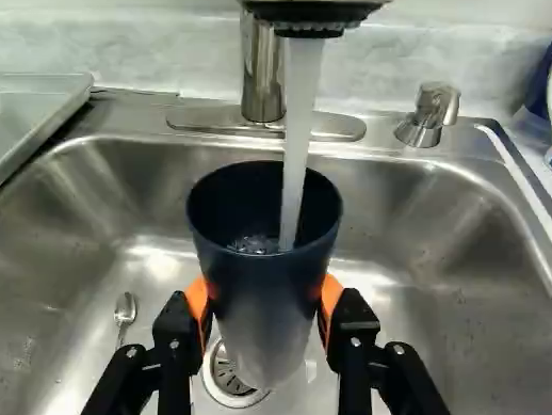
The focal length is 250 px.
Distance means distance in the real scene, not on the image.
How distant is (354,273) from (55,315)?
0.443m

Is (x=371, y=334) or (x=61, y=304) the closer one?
(x=371, y=334)

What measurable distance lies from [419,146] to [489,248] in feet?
0.447

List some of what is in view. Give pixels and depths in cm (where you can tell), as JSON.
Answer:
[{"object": "spoon", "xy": [124, 310], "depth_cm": 36.7}, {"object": "drain", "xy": [231, 381]}, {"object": "cup", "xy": [268, 297]}]

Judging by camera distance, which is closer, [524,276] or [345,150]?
[524,276]

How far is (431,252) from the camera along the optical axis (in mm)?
349

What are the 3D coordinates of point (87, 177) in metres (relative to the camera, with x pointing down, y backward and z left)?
(-0.041, -0.344, 0.263)

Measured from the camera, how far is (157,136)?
33.3 cm

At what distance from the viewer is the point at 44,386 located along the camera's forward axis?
0.285 m

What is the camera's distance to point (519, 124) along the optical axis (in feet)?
1.178

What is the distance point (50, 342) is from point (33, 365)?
3.0 cm

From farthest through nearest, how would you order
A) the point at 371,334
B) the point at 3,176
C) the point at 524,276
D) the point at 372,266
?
1. the point at 372,266
2. the point at 3,176
3. the point at 524,276
4. the point at 371,334

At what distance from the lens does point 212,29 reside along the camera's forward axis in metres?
0.351

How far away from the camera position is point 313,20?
0.082m

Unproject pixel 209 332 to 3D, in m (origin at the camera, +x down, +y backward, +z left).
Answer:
(0.083, -0.158, 0.044)

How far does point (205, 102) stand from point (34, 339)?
38.9cm

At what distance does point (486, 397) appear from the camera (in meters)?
0.235

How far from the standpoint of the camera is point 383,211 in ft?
1.147
